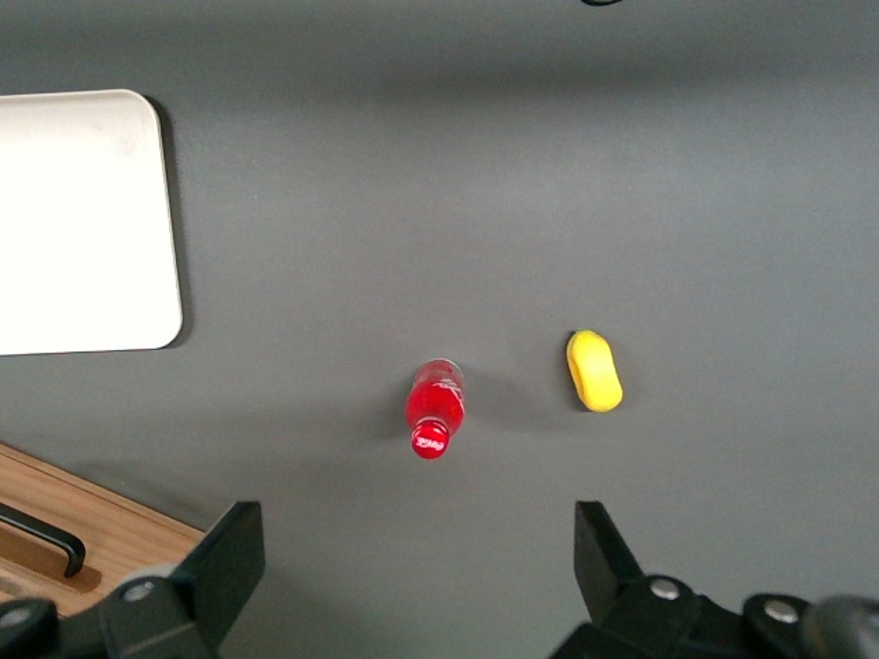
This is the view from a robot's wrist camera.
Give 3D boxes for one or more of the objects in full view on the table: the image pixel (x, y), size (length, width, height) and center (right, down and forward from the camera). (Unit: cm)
1. red bottle: [434, 411]; [4.8, 4.5, 18.4]; [-0.4, 6.3, 48.8] cm
2. yellow object: [589, 356]; [7.8, 4.2, 5.2]; [15.7, 4.1, 54.8] cm

